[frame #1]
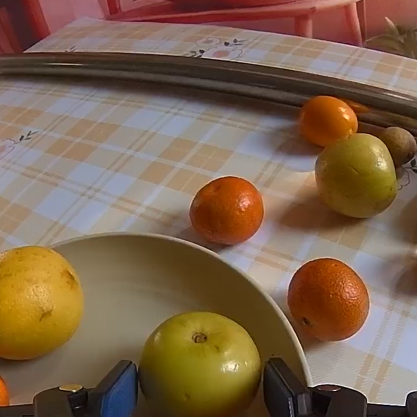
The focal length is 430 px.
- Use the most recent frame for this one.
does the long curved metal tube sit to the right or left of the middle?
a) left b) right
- a
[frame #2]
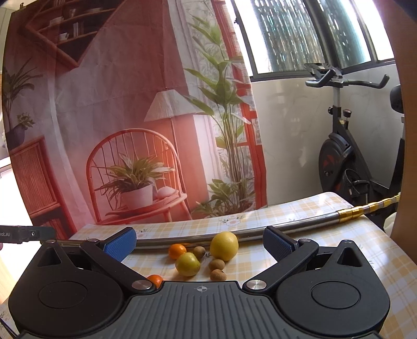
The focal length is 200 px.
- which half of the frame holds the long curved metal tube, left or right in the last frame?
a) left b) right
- b
